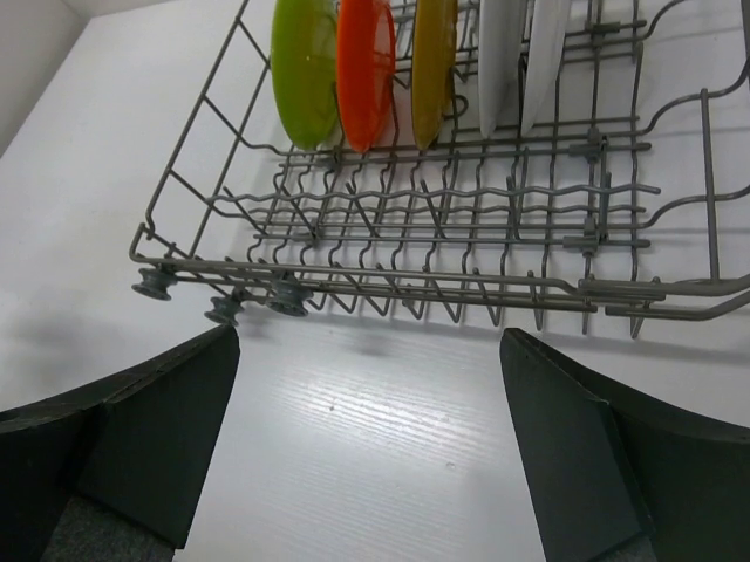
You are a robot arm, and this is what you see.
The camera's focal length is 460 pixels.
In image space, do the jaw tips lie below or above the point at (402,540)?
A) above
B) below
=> A) above
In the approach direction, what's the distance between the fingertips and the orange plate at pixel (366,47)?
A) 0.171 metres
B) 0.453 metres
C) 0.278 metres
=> C) 0.278 metres
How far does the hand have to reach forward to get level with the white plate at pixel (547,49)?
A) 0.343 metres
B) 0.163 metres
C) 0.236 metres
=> C) 0.236 metres
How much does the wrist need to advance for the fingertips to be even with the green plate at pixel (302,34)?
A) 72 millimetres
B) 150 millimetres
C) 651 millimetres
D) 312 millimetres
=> D) 312 millimetres
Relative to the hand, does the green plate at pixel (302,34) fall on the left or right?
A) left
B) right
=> A) left
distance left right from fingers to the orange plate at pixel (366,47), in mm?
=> 11 millimetres left.
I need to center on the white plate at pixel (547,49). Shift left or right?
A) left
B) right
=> B) right
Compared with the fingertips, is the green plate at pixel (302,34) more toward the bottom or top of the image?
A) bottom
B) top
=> B) top
